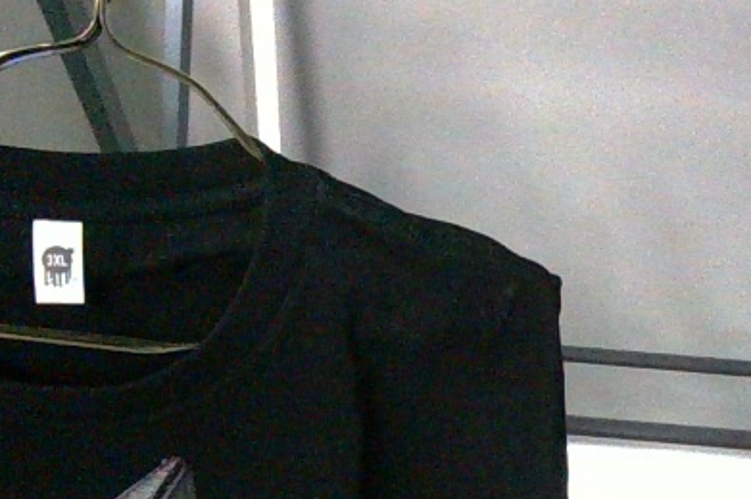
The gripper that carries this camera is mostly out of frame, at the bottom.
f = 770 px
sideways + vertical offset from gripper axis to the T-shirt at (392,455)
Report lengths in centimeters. 2.5 to the left, 14.2 down
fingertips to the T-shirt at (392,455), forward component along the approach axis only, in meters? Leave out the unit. 0.190
